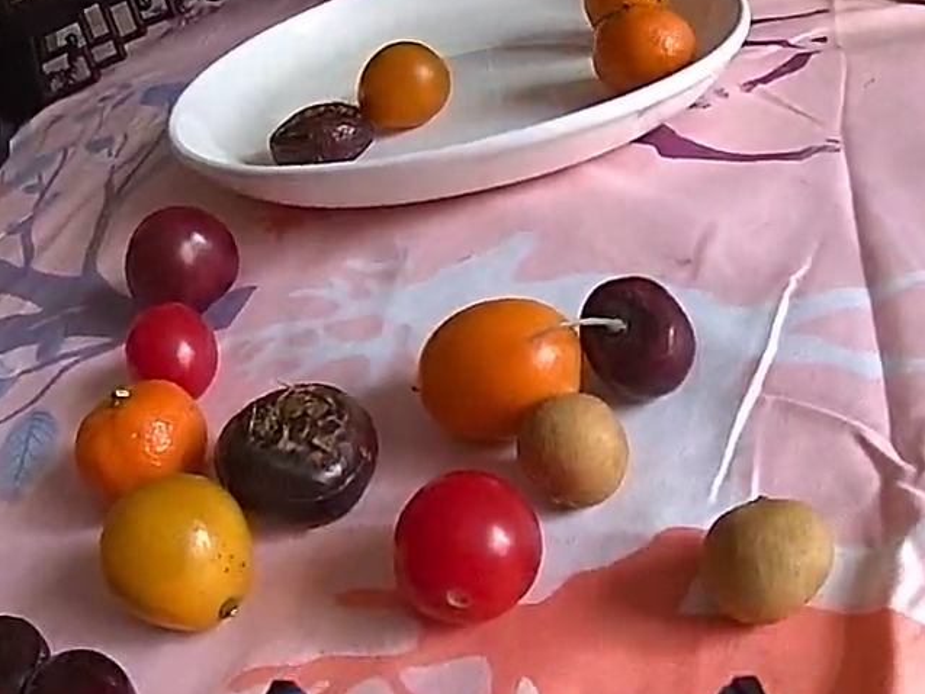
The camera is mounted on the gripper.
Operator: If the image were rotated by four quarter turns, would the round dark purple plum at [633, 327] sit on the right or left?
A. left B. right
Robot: B. right
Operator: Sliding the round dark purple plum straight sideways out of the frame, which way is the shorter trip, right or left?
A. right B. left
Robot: A. right
